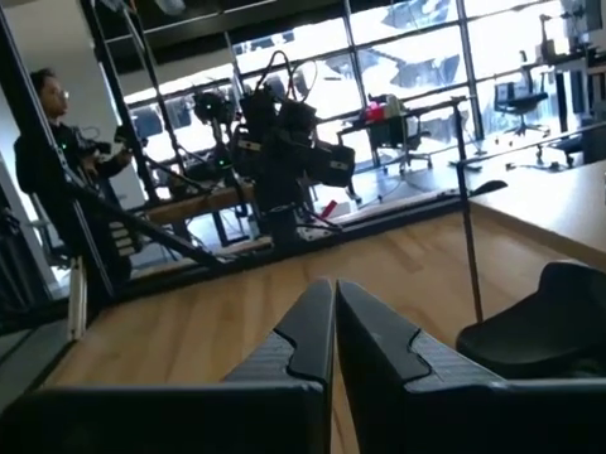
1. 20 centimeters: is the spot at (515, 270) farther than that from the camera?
Yes
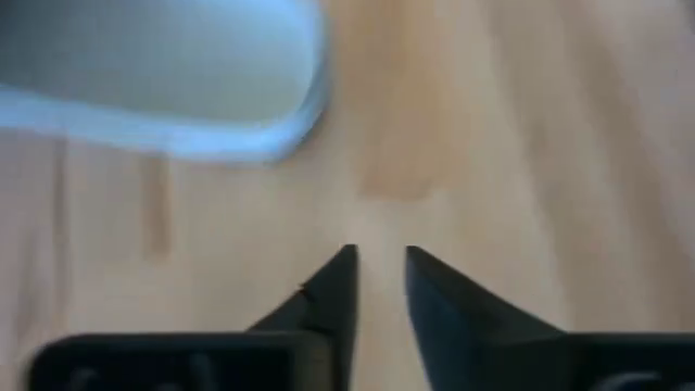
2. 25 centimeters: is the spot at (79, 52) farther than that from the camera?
No
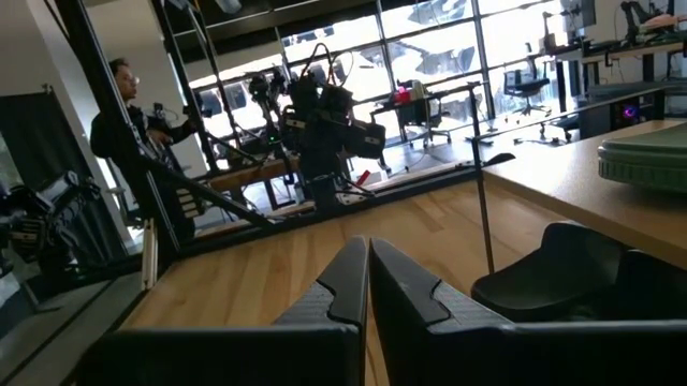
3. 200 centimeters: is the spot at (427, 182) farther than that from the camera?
No
